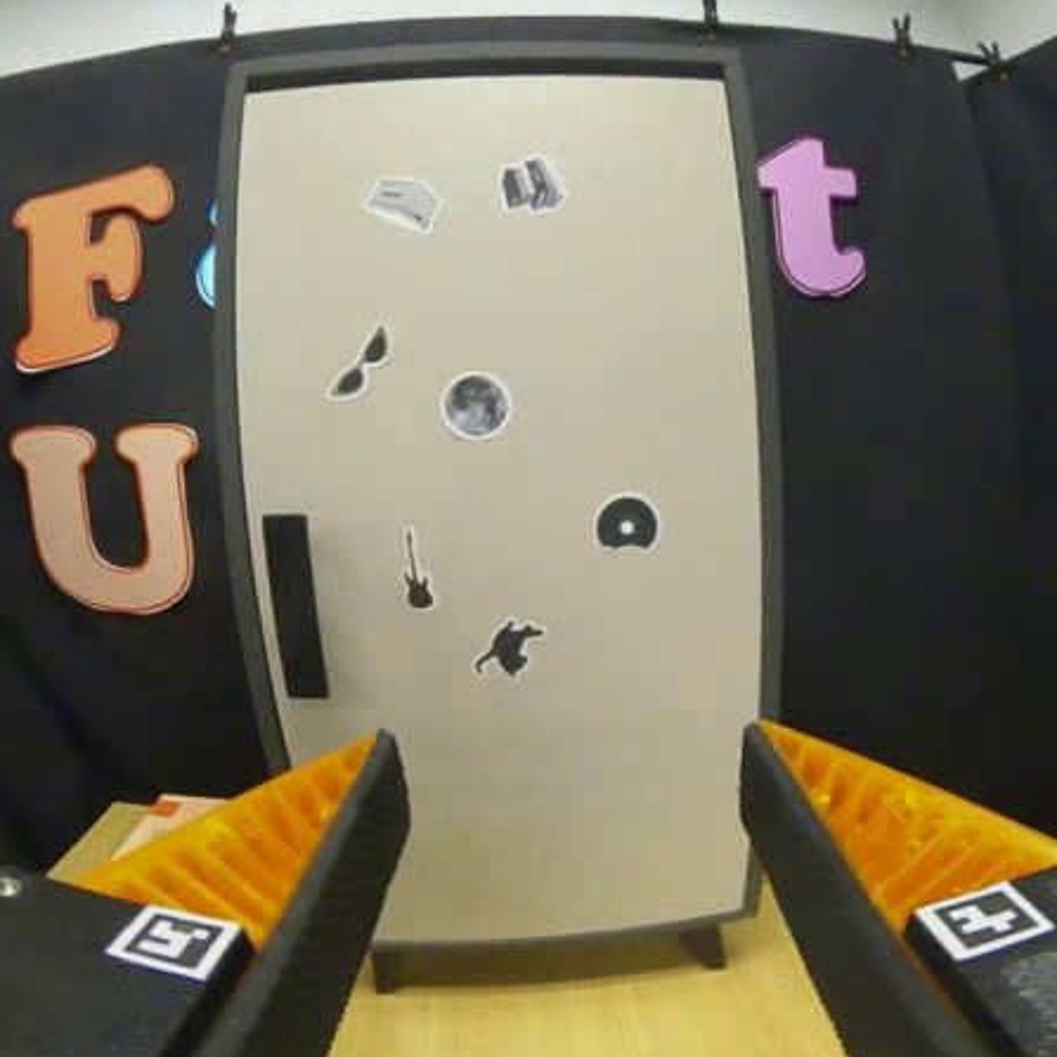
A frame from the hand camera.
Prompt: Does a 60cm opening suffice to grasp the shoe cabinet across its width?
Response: yes

